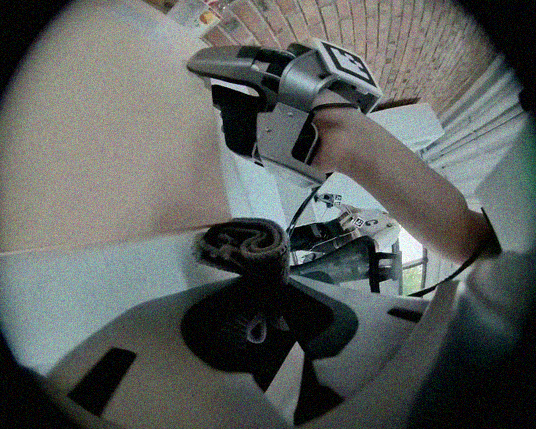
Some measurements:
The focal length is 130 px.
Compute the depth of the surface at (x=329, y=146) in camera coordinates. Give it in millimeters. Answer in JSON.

{"value_mm": 93}

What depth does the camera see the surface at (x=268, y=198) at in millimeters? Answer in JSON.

{"value_mm": 304}

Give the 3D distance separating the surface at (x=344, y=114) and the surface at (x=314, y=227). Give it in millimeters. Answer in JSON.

{"value_mm": 905}

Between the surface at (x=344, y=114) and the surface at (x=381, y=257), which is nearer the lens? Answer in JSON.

{"value": "surface at (x=344, y=114)"}

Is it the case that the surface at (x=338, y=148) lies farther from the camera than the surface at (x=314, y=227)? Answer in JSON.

{"value": false}

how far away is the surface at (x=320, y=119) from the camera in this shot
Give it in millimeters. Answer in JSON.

{"value_mm": 85}

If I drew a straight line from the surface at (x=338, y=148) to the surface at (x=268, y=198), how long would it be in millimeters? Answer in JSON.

{"value_mm": 221}

